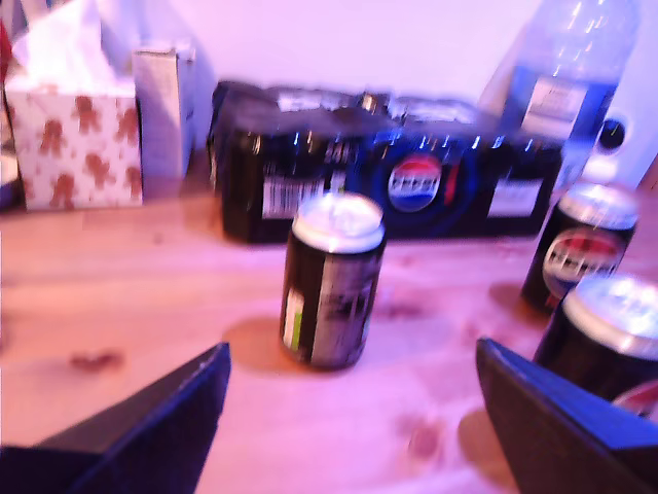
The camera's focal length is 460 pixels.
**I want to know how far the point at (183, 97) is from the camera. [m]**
~0.570 m

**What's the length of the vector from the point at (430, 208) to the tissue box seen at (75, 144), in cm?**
~37.0 cm

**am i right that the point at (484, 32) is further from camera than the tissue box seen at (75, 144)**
yes

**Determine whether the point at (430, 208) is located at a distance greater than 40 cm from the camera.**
yes

